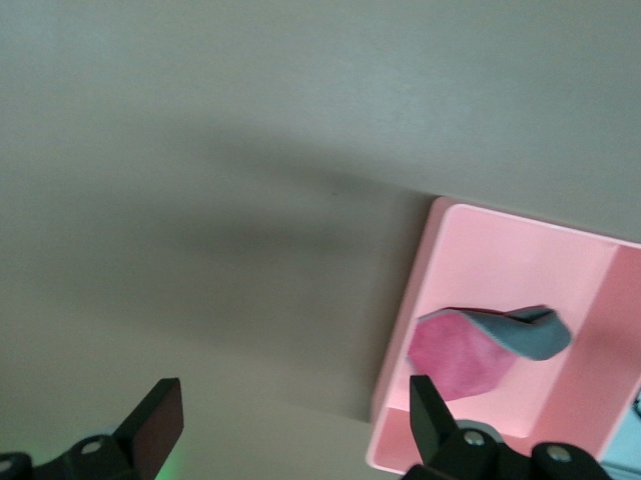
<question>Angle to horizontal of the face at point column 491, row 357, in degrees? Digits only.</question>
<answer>7</answer>
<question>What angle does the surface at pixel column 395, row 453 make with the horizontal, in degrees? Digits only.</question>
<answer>84</answer>
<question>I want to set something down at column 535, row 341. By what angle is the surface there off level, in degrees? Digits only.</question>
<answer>24</answer>
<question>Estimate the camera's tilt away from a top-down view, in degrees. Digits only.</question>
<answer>17</answer>
